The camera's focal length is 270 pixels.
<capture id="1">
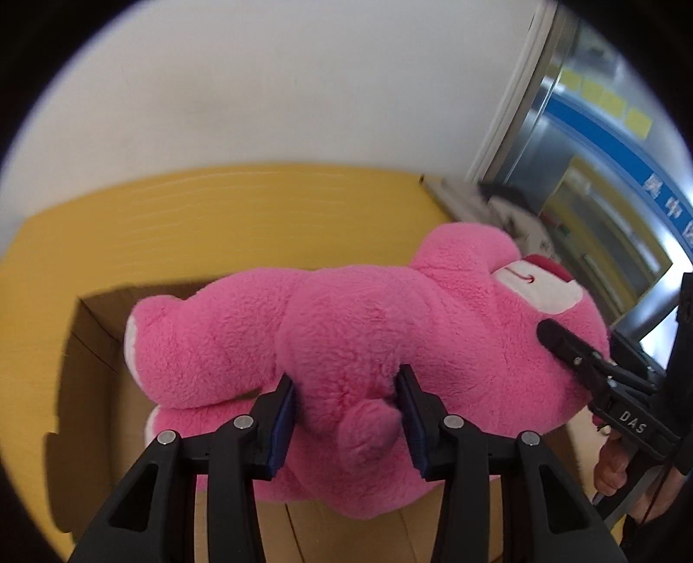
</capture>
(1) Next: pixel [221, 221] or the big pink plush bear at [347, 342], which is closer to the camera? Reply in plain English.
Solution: In the comparison between pixel [221, 221] and the big pink plush bear at [347, 342], the closer to the camera is the big pink plush bear at [347, 342].
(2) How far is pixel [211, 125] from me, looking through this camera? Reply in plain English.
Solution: The estimated depth of pixel [211, 125] from the camera is 39.4 centimeters.
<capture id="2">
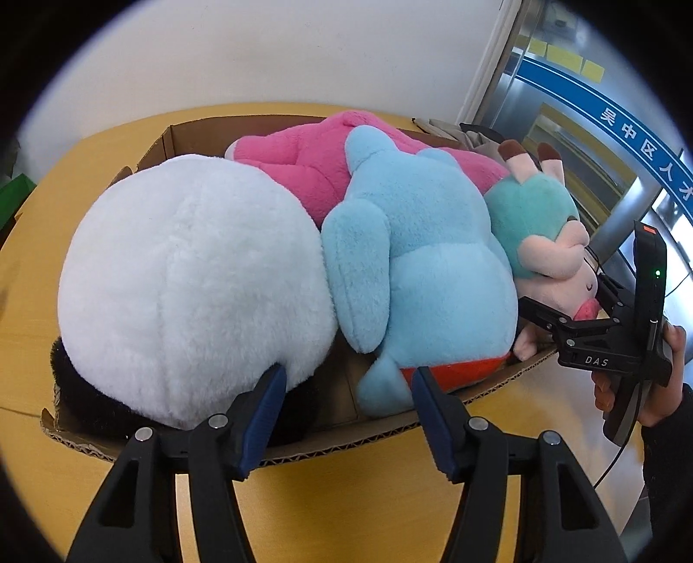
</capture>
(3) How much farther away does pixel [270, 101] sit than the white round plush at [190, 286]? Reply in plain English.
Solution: Measured from the camera, pixel [270, 101] sits behind the white round plush at [190, 286] by 47.2 centimeters.
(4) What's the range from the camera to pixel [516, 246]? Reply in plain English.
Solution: The depth of pixel [516, 246] is 18.9 centimeters.
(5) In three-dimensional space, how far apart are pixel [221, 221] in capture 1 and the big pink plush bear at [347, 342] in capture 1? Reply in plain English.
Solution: Measured in 3D, the distance from pixel [221, 221] in capture 1 to the big pink plush bear at [347, 342] in capture 1 is 37.1 centimeters.
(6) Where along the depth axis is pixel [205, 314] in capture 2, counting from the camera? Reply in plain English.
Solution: In camera coordinates, pixel [205, 314] in capture 2 has a depth of 8.9 centimeters.
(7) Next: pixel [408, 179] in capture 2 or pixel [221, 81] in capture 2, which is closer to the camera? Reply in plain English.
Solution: Comparing pixel [408, 179] in capture 2 and pixel [221, 81] in capture 2, the smaller distance from the camera belongs to pixel [408, 179] in capture 2.
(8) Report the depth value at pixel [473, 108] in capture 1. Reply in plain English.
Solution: The picture puts pixel [473, 108] in capture 1 at a depth of 53.0 centimeters.
